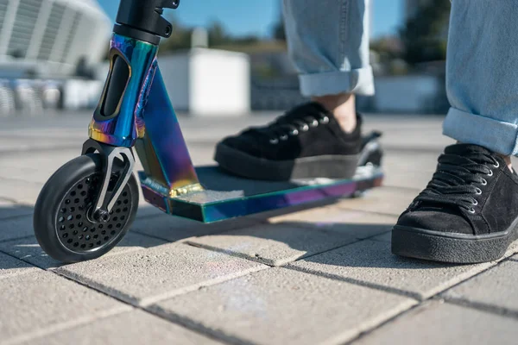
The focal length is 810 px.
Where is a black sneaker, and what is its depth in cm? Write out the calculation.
Location: (293, 147)
Edge pixels: (214, 158), (361, 141)
Size in pixels = √((361 − 214)² + (158 − 141)²) = 148 px
True size ≈ 25.4 cm
Distance = focal length × true size / size in pixels = 810 × 25.4 / 148 = 139.0 cm
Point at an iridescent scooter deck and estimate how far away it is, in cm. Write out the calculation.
Location: (253, 193)
Edge pixels: (146, 200), (381, 183)
Size in pixels = √((381 − 146)² + (200 − 183)²) = 236 px
True size ≈ 38.1 cm
Distance = focal length × true size / size in pixels = 810 × 38.1 / 236 = 130.8 cm
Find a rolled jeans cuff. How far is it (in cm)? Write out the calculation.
Location: (337, 83)
Edge pixels: (300, 84), (373, 80)
Size in pixels = √((373 − 300)² + (84 − 80)²) = 73 px
True size ≈ 12.6 cm
Distance = focal length × true size / size in pixels = 810 × 12.6 / 73 = 139.8 cm
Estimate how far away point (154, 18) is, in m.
1.103
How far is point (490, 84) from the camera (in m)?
1.126
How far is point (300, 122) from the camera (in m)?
1.403
